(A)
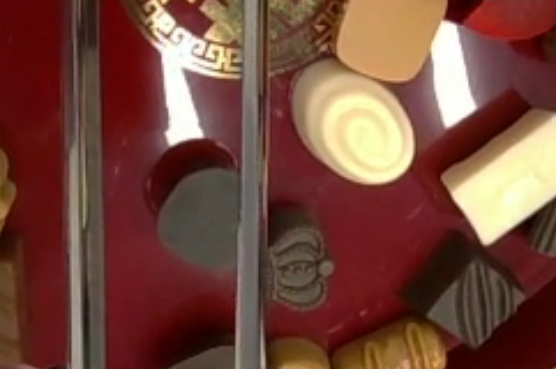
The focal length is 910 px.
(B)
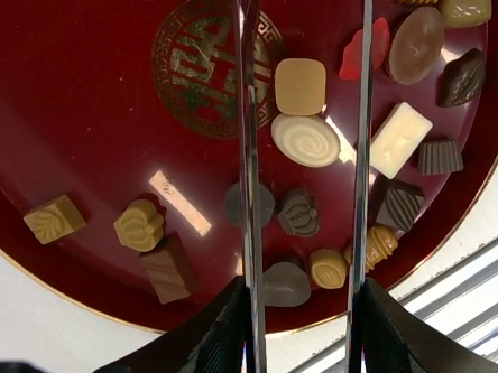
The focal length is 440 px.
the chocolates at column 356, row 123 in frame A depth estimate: 23.6 centimeters
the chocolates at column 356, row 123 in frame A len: 3.7 centimeters
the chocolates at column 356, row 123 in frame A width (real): 2.5 centimeters
